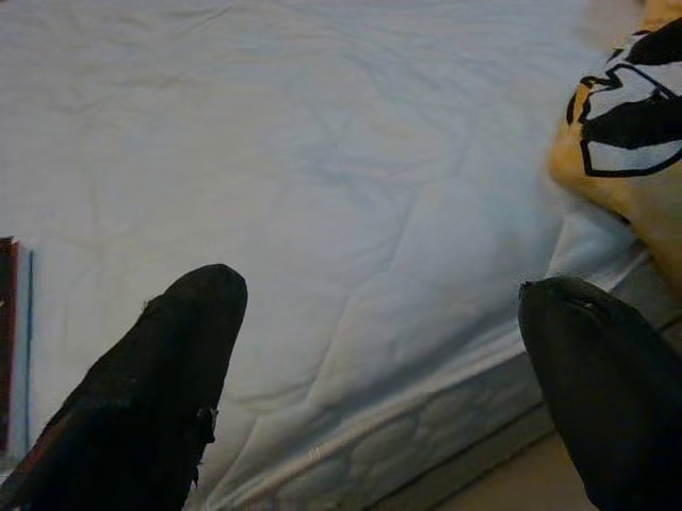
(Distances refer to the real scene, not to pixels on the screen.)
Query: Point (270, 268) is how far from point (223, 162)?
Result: 14.5 centimeters
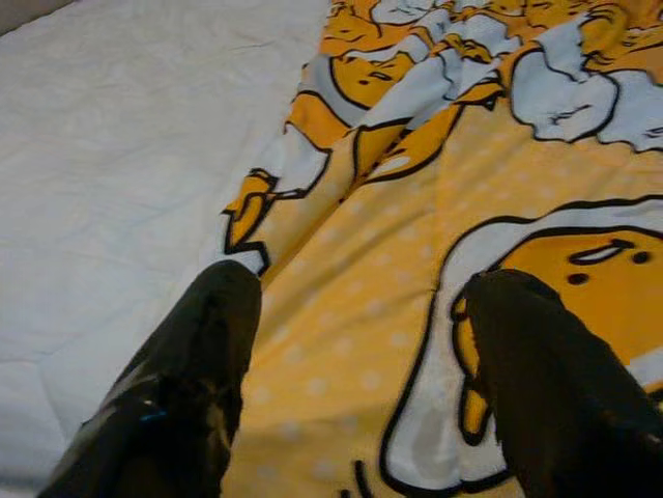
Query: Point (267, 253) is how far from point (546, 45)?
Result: 35.9 centimeters
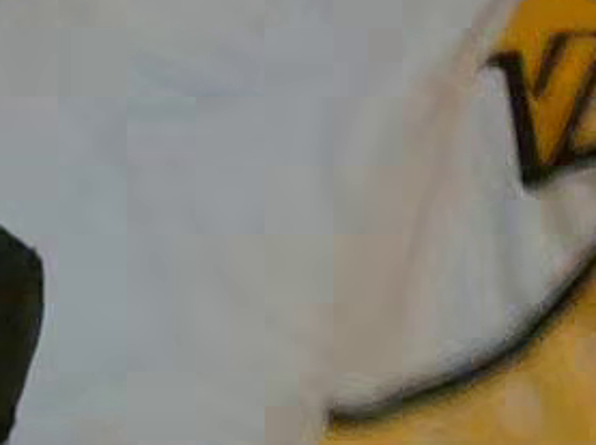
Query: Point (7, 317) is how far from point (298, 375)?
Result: 13.8 centimeters
